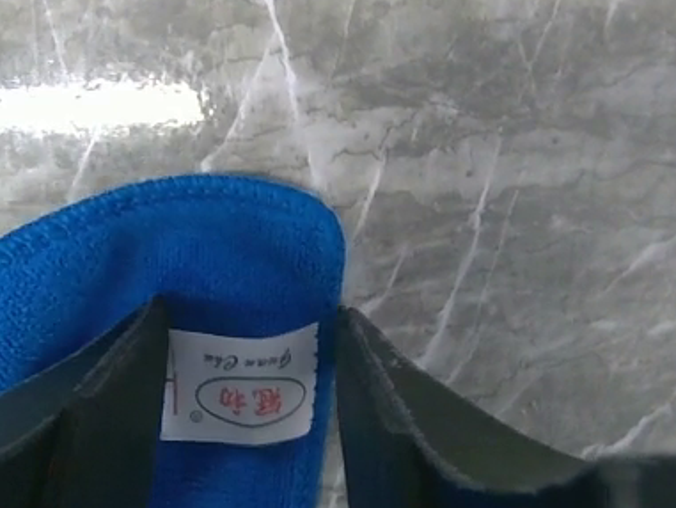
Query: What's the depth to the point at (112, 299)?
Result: Seen from the camera, the point at (112, 299) lies at a depth of 14.4 centimeters.
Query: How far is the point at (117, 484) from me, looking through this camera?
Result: Measured from the camera, the point at (117, 484) is 9.6 centimeters away.
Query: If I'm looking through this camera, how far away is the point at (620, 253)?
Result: The range from the camera to the point at (620, 253) is 15.5 centimeters.
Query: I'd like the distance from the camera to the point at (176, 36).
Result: The point at (176, 36) appears at a camera distance of 14.1 centimeters.
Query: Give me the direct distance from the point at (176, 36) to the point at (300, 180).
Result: distance from the point at (176, 36) to the point at (300, 180) is roughly 3.9 centimeters
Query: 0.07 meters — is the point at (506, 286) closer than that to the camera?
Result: no
